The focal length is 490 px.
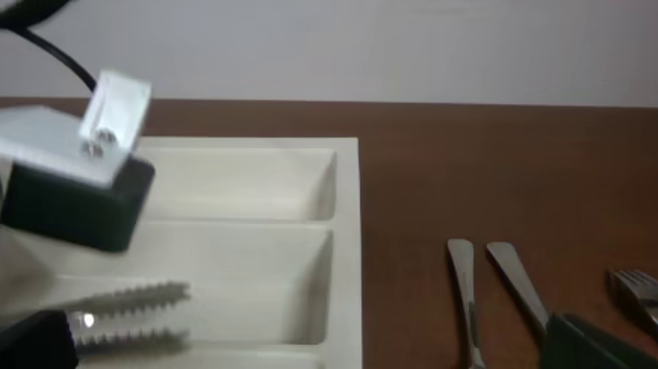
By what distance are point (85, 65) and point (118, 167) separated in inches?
21.52

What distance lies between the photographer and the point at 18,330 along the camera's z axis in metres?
0.080

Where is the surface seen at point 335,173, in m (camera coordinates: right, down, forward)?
(0.004, -0.009, 0.378)

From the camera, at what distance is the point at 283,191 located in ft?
1.387

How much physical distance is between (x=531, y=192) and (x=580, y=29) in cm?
23.4

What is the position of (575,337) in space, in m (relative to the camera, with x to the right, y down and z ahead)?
(0.042, 0.026, 0.087)

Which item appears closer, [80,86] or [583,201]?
[583,201]

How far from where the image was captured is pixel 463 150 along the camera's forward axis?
1.674 feet

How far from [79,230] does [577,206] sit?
0.397 metres

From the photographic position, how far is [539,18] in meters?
0.551

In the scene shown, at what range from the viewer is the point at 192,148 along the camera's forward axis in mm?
410

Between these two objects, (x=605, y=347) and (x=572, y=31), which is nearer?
(x=605, y=347)

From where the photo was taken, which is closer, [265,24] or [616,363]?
[616,363]

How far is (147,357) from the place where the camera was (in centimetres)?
24.1

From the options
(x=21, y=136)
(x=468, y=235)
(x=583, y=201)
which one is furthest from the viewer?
(x=583, y=201)

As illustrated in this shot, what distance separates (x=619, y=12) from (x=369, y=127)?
300mm

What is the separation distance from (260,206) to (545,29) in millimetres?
383

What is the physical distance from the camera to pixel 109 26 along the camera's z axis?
0.590 meters

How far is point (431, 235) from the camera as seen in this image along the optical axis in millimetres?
394

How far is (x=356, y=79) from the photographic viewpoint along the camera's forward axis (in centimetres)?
60.4

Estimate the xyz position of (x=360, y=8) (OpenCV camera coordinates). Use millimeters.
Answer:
(36, -204, 559)

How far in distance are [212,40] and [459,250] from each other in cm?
39.5

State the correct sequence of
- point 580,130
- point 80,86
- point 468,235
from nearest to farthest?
point 468,235
point 580,130
point 80,86
